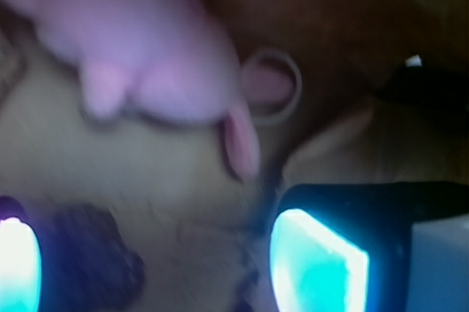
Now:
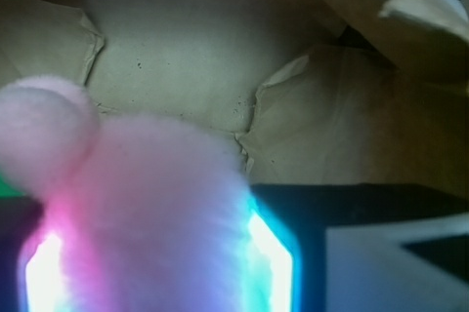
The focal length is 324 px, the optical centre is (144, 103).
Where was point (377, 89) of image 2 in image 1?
[436, 167]
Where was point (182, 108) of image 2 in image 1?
[149, 190]
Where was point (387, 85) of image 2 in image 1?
[451, 162]
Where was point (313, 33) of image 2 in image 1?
[347, 81]
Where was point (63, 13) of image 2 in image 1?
out of view
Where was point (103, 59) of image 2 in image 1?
[13, 94]
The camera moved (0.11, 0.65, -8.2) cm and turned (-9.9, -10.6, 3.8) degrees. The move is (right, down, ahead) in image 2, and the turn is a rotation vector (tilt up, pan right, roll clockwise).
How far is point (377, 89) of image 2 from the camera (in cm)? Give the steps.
In image 1: (436, 167)
Lens distortion: too large to triangulate
Depth ≈ 17.6 cm
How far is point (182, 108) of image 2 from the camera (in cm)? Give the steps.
In image 1: (149, 190)
Lens distortion: small
Without the rotation = (149, 190) rotated by (9.9, 10.6, -3.8) degrees = (213, 131)
Disparity in x = 213 - 182 = 31 px
Pixels from centre = 213 - 144 = 69 px
Depth = (focal length * move right - pixels from centre * move ahead) / disparity = (324 * 0.11 - 69 * (-8.2)) / 31 = (35.64 - (-565.8)) / 31 = 601.44 / 31 = 19.4 cm
